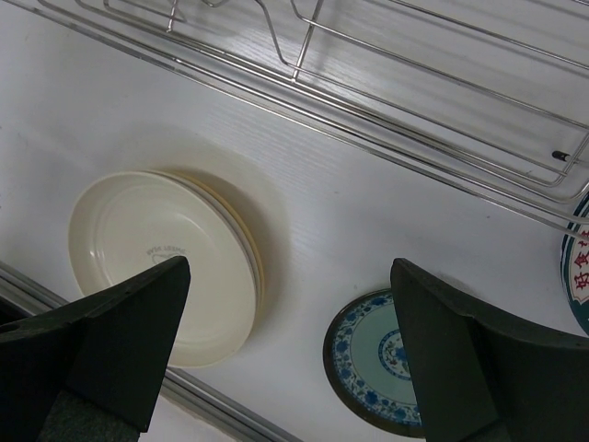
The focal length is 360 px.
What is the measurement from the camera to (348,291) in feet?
1.064

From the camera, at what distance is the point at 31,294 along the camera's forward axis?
17.54 inches

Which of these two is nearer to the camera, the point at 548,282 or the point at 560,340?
the point at 560,340

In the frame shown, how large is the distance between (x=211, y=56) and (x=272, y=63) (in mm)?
55

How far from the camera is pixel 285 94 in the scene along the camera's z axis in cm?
29.1

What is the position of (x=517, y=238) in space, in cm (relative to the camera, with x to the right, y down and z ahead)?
(16.4, 1.6, 27.3)

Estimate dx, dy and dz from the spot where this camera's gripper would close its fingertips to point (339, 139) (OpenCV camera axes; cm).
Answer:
(3.5, -8.2, 14.1)

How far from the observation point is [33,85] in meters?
0.358

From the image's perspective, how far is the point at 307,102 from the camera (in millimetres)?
289

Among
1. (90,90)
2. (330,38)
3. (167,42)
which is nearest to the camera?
(330,38)

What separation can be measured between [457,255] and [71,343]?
276mm

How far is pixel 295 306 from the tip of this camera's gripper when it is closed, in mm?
205

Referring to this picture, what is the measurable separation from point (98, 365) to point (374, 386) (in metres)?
0.306

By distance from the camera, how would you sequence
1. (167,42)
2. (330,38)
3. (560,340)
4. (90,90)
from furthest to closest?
(90,90)
(167,42)
(330,38)
(560,340)

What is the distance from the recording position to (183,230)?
0.331 metres

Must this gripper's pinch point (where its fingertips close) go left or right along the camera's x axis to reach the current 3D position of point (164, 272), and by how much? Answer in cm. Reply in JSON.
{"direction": "left", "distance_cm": 4.1}

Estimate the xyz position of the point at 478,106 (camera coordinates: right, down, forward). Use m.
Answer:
(0.125, -0.080, 0.256)

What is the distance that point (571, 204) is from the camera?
0.257 m

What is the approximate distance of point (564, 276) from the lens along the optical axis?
25.5 centimetres

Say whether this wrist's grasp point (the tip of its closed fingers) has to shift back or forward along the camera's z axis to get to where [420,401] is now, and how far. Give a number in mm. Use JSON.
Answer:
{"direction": "back", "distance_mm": 38}

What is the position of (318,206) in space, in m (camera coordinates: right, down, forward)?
(0.014, -0.010, 0.310)

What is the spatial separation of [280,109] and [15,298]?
1.392ft

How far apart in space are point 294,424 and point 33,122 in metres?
0.420

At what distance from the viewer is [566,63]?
0.235 meters

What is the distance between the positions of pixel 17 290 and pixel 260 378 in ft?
1.088

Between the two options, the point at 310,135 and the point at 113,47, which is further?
the point at 113,47

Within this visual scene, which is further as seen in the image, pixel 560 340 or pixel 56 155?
pixel 56 155
